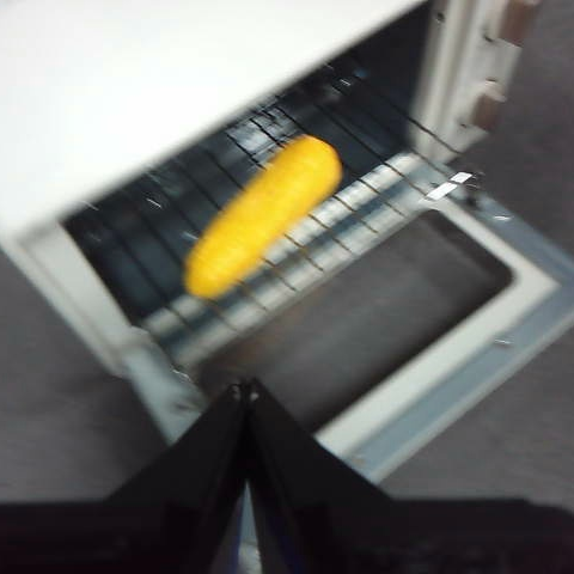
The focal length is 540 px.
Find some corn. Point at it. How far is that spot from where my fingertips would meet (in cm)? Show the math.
Where the fingertips would meet: at (250, 418), depth: about 12.3 cm
Corn: at (261, 214), depth: about 34.1 cm
Forward = object depth - fingertip depth = 34.1 - 12.3 = 21.8 cm
Right of the fingertips: about 0.9 cm
Down from the fingertips: about -7.6 cm
Distance = sqrt(forward^2 + right^2 + down^2) = sqrt(21.8^2 + 0.9^2 + (-7.6)^2) = 23.1 cm
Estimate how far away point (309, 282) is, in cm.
44.0
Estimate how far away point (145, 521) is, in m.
0.055
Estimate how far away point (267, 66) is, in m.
0.278
